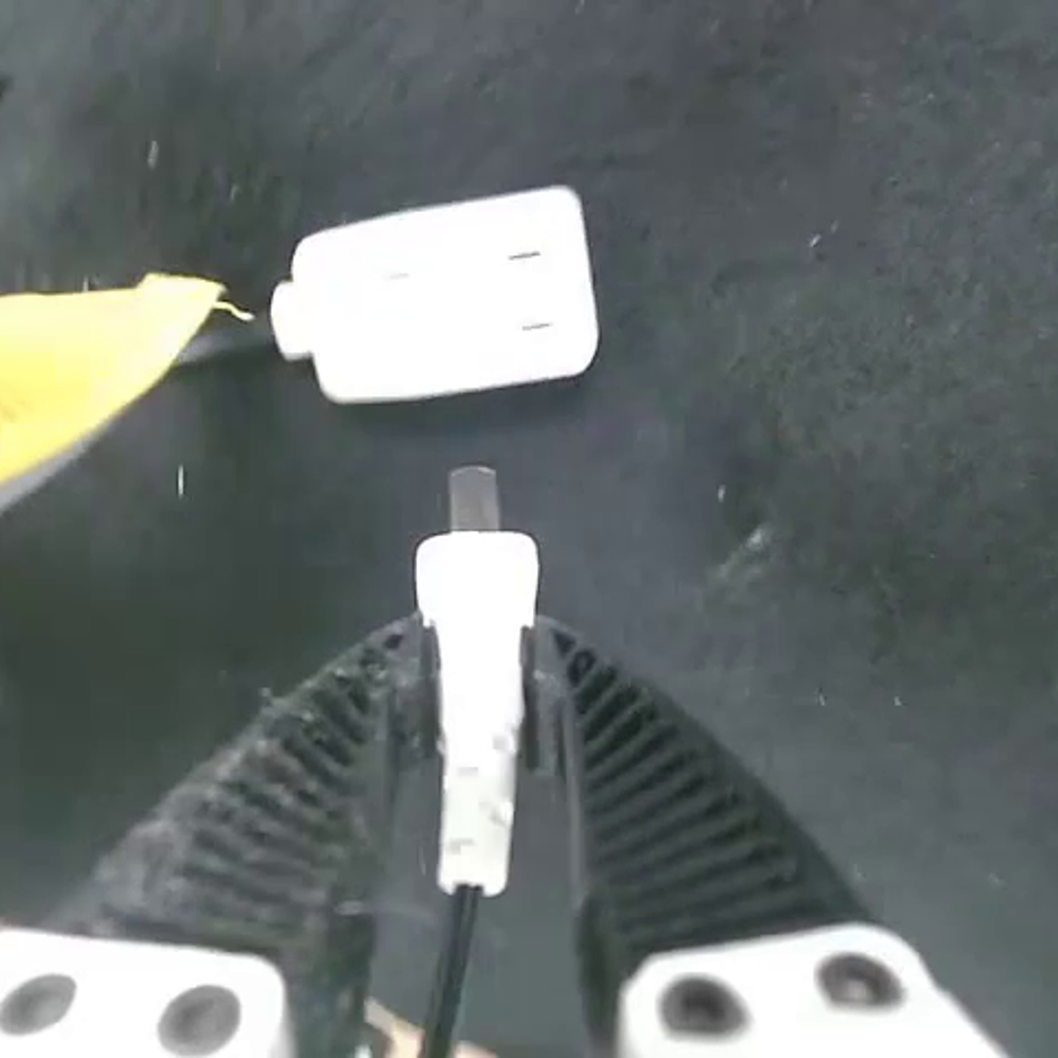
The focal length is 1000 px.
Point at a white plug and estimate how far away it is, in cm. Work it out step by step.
Position in the image: (468, 296)
Opposite edges: (274, 325), (592, 277)
Size in pixels = sqrt((592 - 274)**2 + (325 - 277)**2) = 322 px
Real size ~ 5.6 cm
Depth = focal length * real size / size in pixels = 1000 * 5.6 / 322 = 17.4 cm
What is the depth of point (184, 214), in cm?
18.0
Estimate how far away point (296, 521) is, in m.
0.200
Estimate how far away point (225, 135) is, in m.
0.175
